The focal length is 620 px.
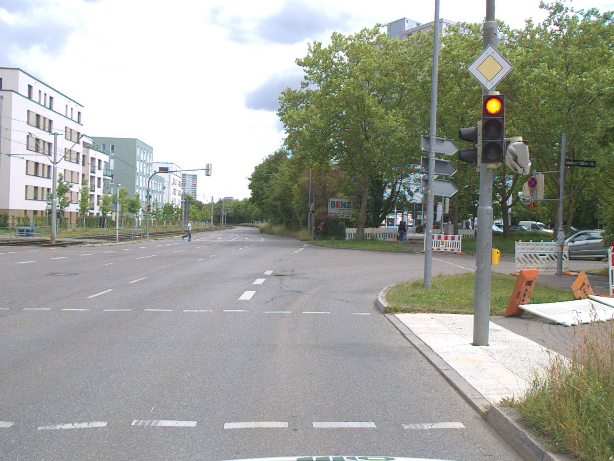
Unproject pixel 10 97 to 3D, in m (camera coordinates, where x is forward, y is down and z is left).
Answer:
(70.35, -14.35, 33.55)

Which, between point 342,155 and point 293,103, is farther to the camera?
point 342,155

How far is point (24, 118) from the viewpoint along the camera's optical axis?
73448 millimetres

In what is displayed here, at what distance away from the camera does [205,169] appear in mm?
52936

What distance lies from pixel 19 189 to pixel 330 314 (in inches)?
2789

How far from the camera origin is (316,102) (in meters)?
45.9

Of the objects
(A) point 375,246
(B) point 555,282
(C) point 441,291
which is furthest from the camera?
(A) point 375,246

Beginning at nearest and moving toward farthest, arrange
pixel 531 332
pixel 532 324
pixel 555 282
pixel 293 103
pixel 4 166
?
pixel 531 332 < pixel 532 324 < pixel 555 282 < pixel 293 103 < pixel 4 166

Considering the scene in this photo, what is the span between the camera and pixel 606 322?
188 inches

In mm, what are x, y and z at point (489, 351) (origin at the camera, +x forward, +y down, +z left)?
(7514, 1399, -2211)

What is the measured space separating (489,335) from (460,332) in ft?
1.40

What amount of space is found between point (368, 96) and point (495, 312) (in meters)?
32.5

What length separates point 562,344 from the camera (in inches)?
172

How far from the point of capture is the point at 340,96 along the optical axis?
4208cm

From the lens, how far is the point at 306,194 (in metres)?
61.3

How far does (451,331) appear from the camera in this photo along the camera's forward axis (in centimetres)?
891

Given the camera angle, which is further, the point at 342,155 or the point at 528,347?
the point at 342,155

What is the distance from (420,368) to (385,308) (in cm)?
431

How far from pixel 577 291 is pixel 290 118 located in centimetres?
3122

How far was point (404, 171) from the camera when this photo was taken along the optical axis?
46700 mm

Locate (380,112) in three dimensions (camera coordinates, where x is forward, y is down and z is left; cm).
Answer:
(4038, -736, -483)

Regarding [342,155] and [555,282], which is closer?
[555,282]

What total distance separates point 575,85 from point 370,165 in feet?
59.9
